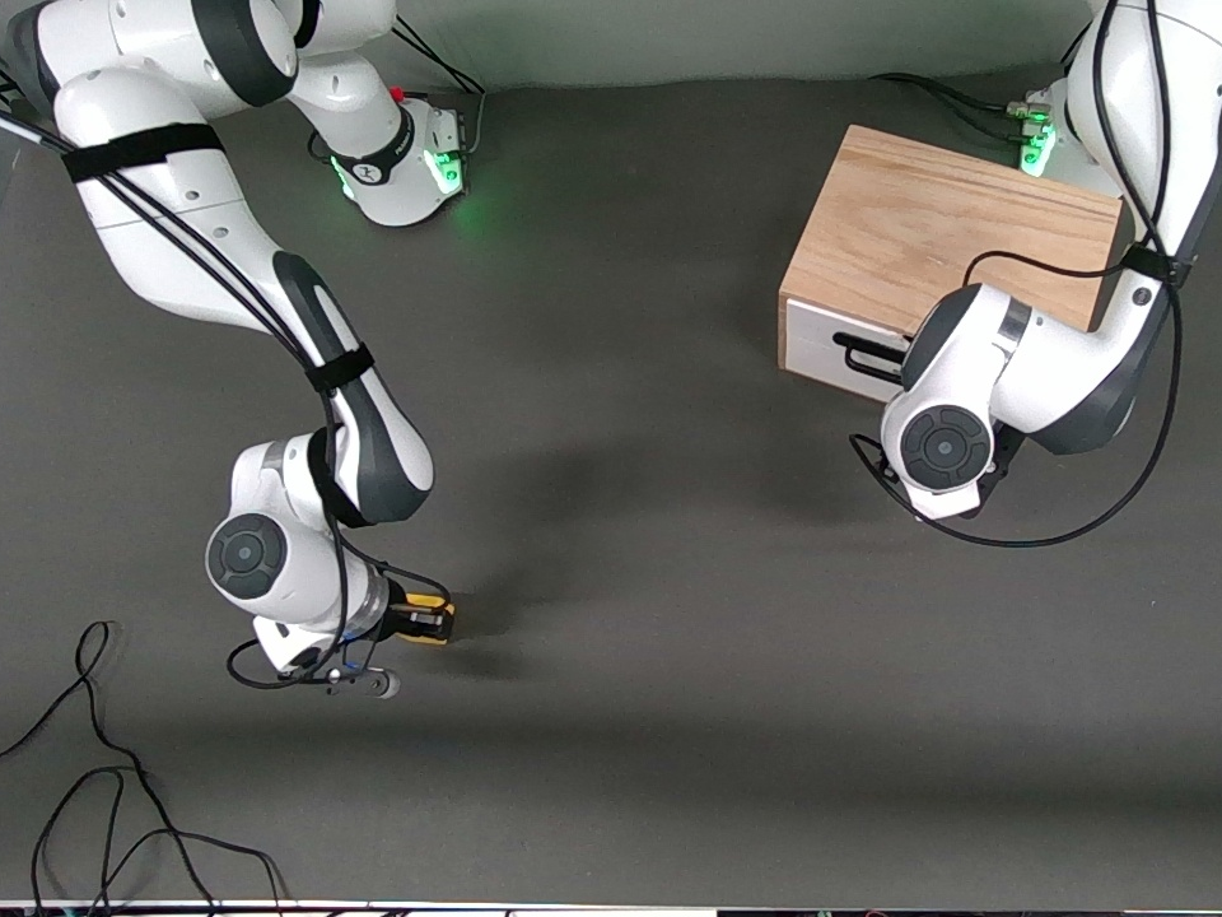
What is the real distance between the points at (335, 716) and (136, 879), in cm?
27.2
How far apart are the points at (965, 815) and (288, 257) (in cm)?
89.9
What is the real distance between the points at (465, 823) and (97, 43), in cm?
83.6
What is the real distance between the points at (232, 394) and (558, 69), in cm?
70.6
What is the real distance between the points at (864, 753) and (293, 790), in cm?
67.9
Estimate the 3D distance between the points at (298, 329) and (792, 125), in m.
0.86
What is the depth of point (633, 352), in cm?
117.6
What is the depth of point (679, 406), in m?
1.15
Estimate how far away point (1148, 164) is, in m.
0.60
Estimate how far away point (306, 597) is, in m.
0.71
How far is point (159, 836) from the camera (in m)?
0.97
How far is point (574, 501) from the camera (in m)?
1.10
